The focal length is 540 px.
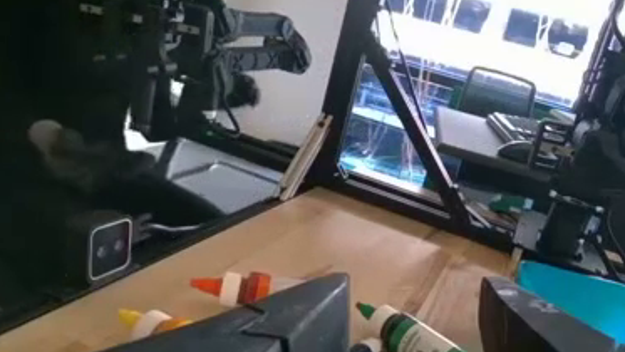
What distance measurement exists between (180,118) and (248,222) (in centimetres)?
33.5

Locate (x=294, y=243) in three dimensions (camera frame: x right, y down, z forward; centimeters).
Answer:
(-1.9, 7.6, 61.1)

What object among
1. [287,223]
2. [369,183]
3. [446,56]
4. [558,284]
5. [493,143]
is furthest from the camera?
[446,56]

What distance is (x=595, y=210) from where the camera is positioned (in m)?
0.685

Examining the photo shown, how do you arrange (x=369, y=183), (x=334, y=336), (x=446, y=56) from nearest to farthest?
(x=334, y=336)
(x=369, y=183)
(x=446, y=56)

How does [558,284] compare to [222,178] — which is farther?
[222,178]

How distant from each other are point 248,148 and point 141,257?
40.4 centimetres

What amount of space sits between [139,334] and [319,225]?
33.3 centimetres

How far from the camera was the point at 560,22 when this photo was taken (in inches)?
113.19

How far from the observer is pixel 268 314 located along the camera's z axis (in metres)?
0.083

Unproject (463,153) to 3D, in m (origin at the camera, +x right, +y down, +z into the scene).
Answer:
(0.298, -0.044, 1.052)

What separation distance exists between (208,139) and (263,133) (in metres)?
0.101

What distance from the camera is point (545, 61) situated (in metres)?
2.940

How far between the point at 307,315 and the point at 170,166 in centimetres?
74.3

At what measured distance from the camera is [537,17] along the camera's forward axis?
9.581ft

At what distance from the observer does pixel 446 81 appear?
297.4 cm

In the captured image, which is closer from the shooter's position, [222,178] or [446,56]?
[222,178]

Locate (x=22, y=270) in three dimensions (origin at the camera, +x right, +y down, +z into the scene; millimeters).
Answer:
(-246, 82, 489)

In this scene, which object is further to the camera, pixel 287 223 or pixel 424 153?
pixel 424 153

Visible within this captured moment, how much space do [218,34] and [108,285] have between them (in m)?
0.469

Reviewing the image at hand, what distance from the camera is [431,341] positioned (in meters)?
0.409

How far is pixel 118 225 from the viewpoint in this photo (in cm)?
44.6

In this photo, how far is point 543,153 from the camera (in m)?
0.574
